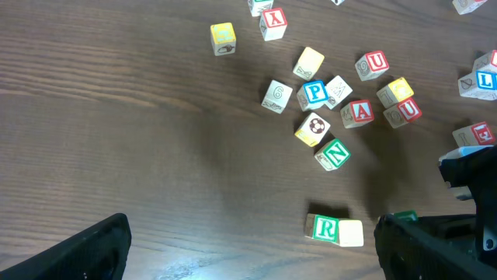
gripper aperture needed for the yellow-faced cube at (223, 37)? 3.4 centimeters
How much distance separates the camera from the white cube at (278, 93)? 33.1 centimeters
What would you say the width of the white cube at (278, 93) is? 3.0 centimeters
